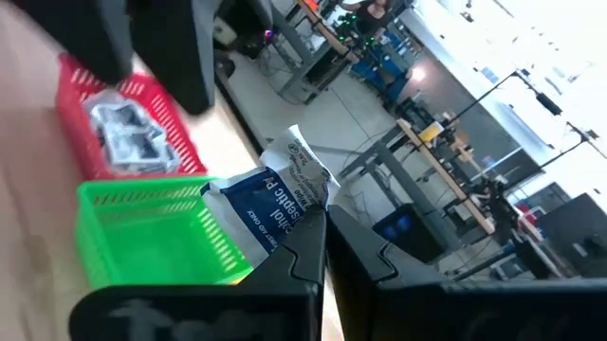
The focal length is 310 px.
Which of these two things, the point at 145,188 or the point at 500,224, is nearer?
the point at 145,188

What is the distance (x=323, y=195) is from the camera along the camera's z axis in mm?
100

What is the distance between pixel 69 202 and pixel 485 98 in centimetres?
404.5

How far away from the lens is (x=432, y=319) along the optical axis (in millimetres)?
39

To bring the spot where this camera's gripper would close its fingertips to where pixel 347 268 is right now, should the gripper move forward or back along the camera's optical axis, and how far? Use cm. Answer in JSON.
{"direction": "back", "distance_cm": 3.3}

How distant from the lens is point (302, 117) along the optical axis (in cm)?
350.5

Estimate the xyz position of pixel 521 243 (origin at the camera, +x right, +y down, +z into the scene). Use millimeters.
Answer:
(1990, 698, 2779)

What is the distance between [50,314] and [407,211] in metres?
2.632

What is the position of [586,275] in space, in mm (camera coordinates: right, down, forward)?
(2271, 864, 2443)

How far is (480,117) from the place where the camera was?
3.541 m

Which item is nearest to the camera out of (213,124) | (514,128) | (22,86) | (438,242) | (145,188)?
(145,188)

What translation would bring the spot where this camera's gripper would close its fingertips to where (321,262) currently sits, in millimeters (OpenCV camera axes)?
(-7, 2, -43)

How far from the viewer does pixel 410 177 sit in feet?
9.251

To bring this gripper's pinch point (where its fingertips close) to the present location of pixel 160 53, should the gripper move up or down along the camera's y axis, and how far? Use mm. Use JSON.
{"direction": "up", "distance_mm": 68}

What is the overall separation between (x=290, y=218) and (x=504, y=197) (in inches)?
139.61

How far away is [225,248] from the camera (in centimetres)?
34.1

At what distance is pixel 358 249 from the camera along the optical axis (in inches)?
2.84

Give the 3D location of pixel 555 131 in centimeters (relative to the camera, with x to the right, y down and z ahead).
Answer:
(263.4, -37.7, 317.9)

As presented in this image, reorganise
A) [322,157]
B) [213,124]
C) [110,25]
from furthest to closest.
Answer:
[322,157], [213,124], [110,25]

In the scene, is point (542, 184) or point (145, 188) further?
point (542, 184)

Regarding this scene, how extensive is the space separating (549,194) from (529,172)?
285mm

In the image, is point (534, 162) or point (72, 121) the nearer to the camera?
point (72, 121)

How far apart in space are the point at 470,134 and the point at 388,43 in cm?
188.1

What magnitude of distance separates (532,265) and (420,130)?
5.064ft

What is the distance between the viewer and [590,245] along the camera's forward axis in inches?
97.72

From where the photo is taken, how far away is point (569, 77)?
317.6 cm

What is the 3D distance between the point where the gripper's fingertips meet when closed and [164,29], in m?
0.110
